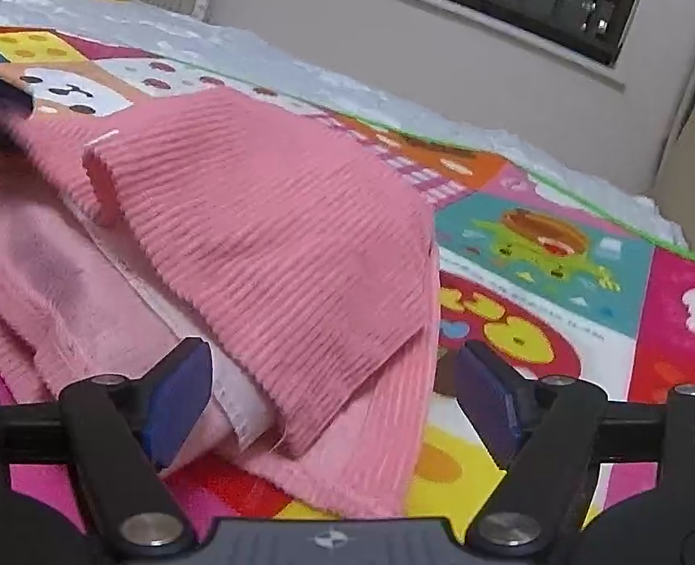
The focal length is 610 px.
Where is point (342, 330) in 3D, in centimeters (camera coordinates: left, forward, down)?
(0.2, 20.1, 1.6)

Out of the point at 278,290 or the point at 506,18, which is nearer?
the point at 278,290

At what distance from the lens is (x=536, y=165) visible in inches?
35.04

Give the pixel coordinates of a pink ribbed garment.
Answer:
[259,228]

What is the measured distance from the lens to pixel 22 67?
46.1 cm

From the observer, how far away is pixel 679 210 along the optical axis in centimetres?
88.8

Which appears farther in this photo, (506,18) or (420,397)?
(506,18)

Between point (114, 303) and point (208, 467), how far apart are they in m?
0.057

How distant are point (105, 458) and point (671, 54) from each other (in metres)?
2.017

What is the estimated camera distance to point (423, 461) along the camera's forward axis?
206 mm

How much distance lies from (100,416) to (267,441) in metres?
0.105

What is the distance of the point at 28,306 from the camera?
0.174 metres

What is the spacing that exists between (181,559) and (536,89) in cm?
198.5

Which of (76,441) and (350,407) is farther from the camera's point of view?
(350,407)

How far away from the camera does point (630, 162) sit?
70.21 inches

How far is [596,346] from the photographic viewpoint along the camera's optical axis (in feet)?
1.131

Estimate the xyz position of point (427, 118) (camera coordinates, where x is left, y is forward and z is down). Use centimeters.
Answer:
(-12.5, 90.3, -25.1)

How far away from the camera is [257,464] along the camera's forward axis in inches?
6.93
